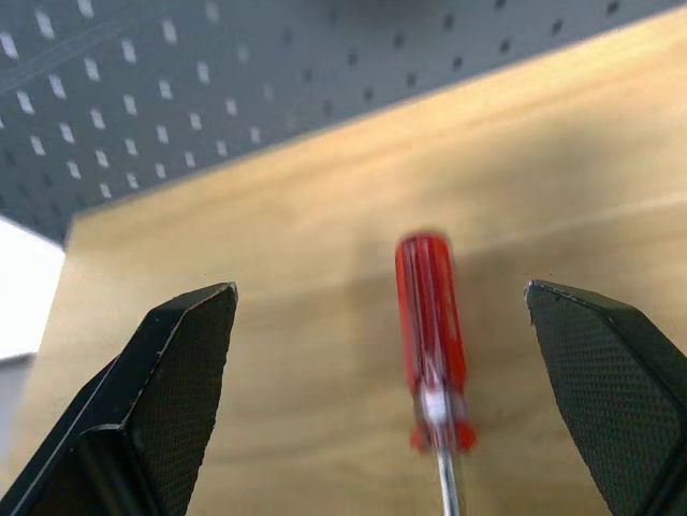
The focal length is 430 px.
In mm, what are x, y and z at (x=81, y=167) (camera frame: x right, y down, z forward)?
(-198, -70, 319)

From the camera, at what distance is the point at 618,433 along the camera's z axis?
0.069 metres

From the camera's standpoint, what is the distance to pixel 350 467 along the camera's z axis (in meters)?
0.171

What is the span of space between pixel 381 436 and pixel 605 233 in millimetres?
125

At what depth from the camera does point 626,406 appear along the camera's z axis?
0.222ft

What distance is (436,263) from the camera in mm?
174

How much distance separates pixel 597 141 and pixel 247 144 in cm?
20.4

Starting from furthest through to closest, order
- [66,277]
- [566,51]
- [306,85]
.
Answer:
1. [66,277]
2. [306,85]
3. [566,51]

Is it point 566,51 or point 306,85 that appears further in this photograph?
point 306,85

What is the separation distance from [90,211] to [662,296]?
360 mm

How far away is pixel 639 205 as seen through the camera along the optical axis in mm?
174

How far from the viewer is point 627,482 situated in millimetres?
68

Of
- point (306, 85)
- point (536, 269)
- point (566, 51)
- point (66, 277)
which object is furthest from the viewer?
point (66, 277)

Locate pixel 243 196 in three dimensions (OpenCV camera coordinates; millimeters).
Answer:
(-62, -40, 269)

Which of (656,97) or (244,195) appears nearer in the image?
(656,97)

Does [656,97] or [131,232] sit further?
[131,232]

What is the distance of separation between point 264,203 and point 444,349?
14.8 centimetres

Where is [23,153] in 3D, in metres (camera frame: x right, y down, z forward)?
(-0.232, -0.078, 0.305)

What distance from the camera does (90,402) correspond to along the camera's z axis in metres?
0.060

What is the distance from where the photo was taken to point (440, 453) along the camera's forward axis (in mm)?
151

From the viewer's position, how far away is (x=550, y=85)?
215 millimetres

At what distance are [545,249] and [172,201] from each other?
236 mm

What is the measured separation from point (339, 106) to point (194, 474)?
23.5 cm
